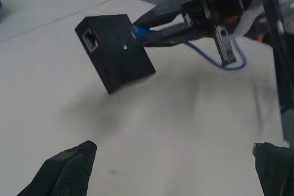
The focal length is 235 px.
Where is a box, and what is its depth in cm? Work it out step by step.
Pixel: (115, 53)
Endpoints: (97, 16), (130, 81)
Size in pixels = sqrt((130 - 97)**2 + (81 - 16)**2) = 73 px
True size ~ 5.8 cm
Distance from the camera = focal length * true size / size in pixels = 235 * 5.8 / 73 = 18.7 cm
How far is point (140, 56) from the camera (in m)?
0.21
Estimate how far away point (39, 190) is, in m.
0.06
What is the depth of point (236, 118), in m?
0.30
